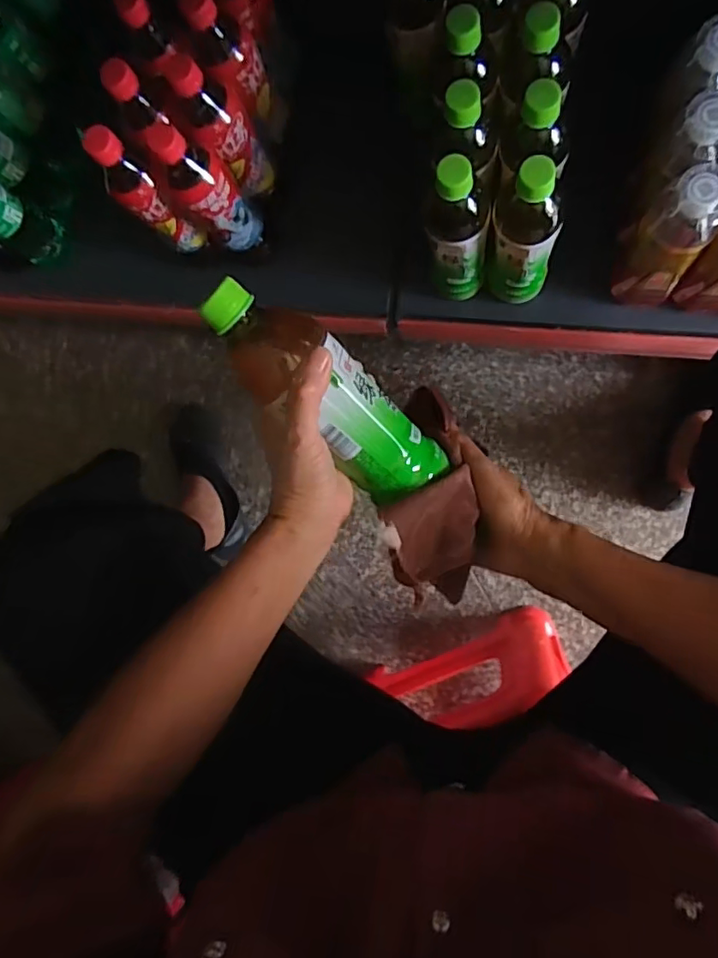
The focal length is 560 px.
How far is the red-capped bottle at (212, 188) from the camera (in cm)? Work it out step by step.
Endpoints: (157, 125), (250, 250)
True span: about 16.8 cm
Span in the image = sqrt((250 - 157)^2 + (250 - 125)^2) = 156 px
Depth = focal length * true span / span in the image = 560 * 16.8 / 156 = 60.3 cm
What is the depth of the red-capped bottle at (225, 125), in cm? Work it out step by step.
Endpoints: (166, 62), (274, 183)
True span: about 17.4 cm
Span in the image = sqrt((274 - 166)^2 + (183 - 62)^2) = 162 px
Depth = focal length * true span / span in the image = 560 * 17.4 / 162 = 60.1 cm
